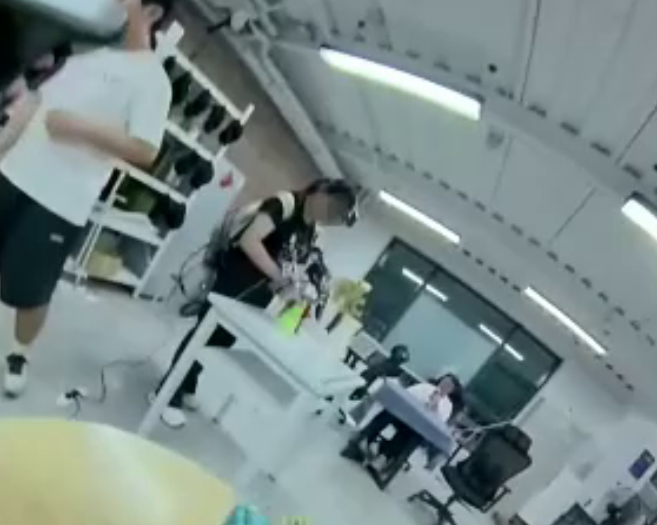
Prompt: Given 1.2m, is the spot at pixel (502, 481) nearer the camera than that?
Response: nope

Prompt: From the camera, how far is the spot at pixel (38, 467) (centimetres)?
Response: approximately 25.9cm

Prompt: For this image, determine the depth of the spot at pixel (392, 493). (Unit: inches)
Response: approximately 105.5in

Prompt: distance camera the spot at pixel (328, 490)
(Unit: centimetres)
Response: approximately 206.2cm

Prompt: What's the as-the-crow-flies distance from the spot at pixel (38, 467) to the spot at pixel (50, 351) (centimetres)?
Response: approximately 168.3cm

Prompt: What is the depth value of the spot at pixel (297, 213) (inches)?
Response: approximately 71.4in

